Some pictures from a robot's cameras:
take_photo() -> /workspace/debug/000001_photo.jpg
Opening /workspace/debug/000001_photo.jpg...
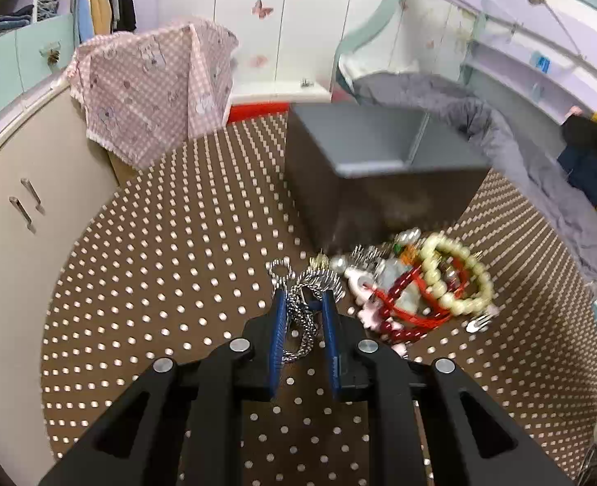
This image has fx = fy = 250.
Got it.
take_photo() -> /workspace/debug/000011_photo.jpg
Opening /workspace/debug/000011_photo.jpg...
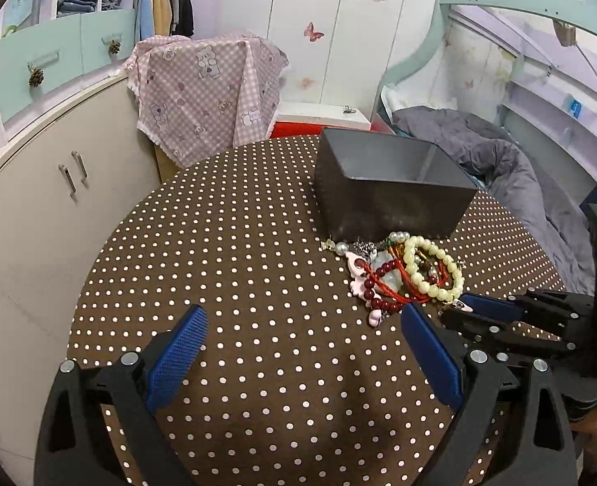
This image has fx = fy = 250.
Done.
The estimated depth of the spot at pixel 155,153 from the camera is 37.3 inches.
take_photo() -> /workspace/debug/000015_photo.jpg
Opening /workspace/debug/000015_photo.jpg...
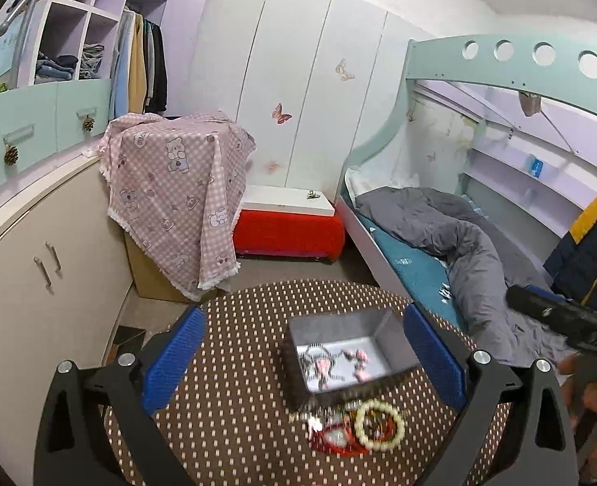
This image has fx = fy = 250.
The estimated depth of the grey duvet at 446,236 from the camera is 42.7 inches.
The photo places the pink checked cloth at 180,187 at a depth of 33.1 inches.
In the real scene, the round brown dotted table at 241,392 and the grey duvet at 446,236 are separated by 46.0 inches, point to point.
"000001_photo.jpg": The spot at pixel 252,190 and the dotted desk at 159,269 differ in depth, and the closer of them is the dotted desk at 159,269.
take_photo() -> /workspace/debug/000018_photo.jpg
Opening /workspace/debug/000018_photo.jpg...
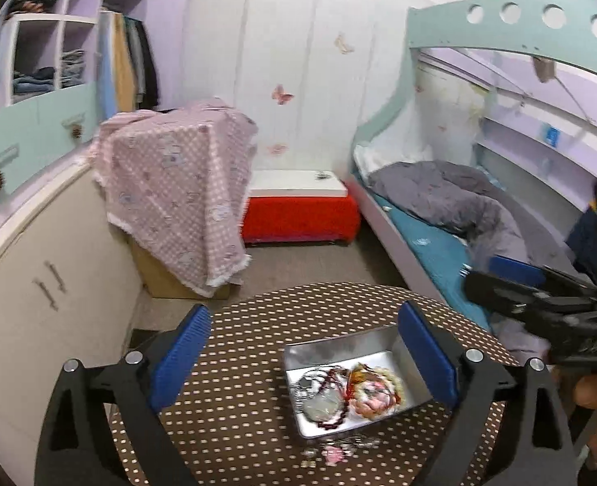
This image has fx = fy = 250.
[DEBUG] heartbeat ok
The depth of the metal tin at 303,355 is 9.2 inches.
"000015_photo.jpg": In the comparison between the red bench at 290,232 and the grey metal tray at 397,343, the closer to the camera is the grey metal tray.
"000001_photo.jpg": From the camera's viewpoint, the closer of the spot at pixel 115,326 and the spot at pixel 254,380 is the spot at pixel 254,380.
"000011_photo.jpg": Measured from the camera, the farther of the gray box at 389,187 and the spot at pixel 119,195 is the spot at pixel 119,195.
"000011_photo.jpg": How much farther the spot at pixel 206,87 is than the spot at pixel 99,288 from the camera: 23.3 inches.
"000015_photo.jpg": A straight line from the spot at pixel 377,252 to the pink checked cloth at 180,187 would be 36.6 inches long.
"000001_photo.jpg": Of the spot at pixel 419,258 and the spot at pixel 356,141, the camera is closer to the spot at pixel 419,258.
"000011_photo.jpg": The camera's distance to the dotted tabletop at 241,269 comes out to 7.4 inches.
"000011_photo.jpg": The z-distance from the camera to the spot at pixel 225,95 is 30.5 inches.
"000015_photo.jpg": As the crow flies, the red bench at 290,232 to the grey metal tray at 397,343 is 48.1 inches.
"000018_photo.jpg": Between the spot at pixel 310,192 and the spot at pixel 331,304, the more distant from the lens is the spot at pixel 310,192.
